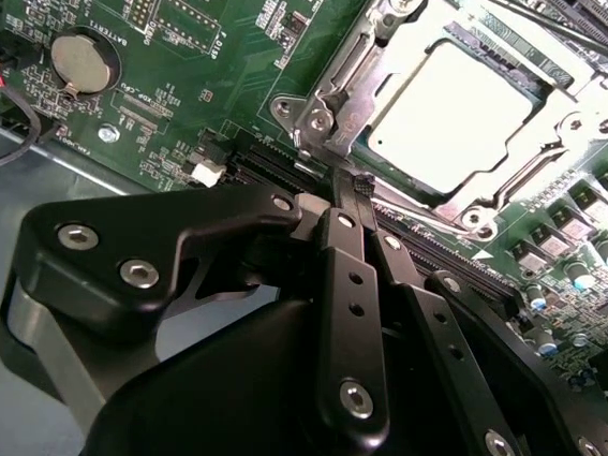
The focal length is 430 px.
(1) Which one is deeper in the image, the green motherboard located at column 238, row 25 or the spot at column 187, row 287?
A) the spot at column 187, row 287
B) the green motherboard located at column 238, row 25
Solution: B
(2) Which one is deeper in the image, the spot at column 435, row 268 or the cpu located at column 453, row 111?
A) the cpu located at column 453, row 111
B) the spot at column 435, row 268
Solution: B
(3) Which one is deeper in the image, the spot at column 551, row 107 or the spot at column 95, row 229?
A) the spot at column 95, row 229
B) the spot at column 551, row 107
Solution: B
(4) Which one is deeper in the image, the spot at column 334, row 343 or the spot at column 514, row 127?
A) the spot at column 334, row 343
B) the spot at column 514, row 127
Solution: B
